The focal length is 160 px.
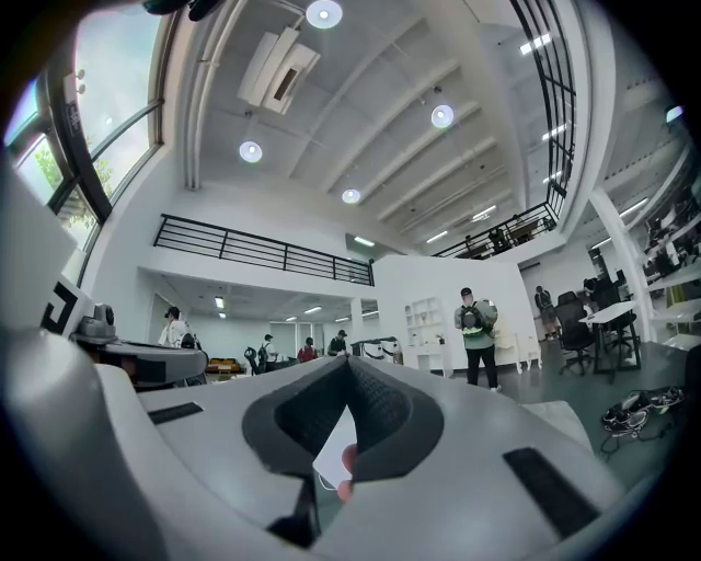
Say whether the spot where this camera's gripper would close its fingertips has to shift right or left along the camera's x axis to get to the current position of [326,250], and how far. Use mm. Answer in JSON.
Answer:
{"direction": "left", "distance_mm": 726}

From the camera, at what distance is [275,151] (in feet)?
12.266

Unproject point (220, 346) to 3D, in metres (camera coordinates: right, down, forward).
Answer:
(-5.433, 2.921, 5.551)

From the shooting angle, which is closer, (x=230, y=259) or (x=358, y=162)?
(x=230, y=259)

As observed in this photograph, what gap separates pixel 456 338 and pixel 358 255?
17.764 ft

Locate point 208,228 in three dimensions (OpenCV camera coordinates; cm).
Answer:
(-319.8, -109.1, 296.4)

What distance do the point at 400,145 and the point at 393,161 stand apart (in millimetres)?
564

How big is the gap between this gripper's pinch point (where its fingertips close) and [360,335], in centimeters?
457.2

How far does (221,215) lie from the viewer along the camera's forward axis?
10.785 ft

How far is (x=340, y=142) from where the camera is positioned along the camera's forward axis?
3885 mm

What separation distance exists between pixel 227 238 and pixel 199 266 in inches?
36.12

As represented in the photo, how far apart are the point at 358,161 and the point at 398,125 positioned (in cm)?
158.5

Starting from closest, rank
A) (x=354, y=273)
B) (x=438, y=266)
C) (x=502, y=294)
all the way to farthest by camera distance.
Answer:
(x=502, y=294) < (x=438, y=266) < (x=354, y=273)

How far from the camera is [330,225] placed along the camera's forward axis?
207.92 inches

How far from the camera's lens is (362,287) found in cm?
494.7

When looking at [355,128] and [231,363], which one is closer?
[355,128]

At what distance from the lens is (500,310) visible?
2.613 meters

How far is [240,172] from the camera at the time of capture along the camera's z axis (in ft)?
12.226

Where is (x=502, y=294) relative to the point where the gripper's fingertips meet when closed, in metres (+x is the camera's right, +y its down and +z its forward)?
(3.057, 0.296, 2.532)

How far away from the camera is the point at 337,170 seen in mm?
4586

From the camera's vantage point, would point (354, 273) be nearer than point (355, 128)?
No

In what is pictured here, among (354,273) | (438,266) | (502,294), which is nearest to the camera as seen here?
(502,294)

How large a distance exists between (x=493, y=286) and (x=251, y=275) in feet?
16.480

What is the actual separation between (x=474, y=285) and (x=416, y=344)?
6.320 feet

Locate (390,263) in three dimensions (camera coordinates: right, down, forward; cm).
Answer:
(120.7, -41.0, 494.9)

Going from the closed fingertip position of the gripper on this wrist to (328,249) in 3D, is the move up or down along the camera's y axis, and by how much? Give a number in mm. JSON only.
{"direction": "up", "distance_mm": 907}

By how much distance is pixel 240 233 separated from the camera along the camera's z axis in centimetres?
326.9
